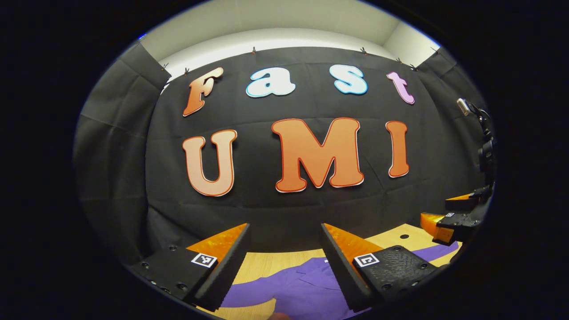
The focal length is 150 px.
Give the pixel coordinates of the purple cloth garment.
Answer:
[306,289]

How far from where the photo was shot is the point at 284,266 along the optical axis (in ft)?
1.598

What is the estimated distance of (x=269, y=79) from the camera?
0.603 meters

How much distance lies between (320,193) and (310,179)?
0.283ft

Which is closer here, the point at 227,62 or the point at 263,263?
the point at 263,263

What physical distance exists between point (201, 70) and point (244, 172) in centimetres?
85.4

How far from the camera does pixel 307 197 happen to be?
57.9 centimetres

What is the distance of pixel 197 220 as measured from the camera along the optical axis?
58.7 cm

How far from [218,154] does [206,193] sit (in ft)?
0.702

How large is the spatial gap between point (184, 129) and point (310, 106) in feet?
2.160

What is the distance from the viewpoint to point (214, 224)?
591 millimetres

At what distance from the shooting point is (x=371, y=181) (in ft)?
1.733

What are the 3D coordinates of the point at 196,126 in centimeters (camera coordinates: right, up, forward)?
(-44.0, 21.6, 60.2)

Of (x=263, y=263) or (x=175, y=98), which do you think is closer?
(x=263, y=263)

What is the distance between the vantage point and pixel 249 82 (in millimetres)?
609

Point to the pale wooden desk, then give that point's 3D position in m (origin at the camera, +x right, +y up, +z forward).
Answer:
[275,262], at (-0.037, -0.537, 0.524)

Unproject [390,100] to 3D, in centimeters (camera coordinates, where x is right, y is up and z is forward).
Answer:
(58.2, 39.2, 53.7)

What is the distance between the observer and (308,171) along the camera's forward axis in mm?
560
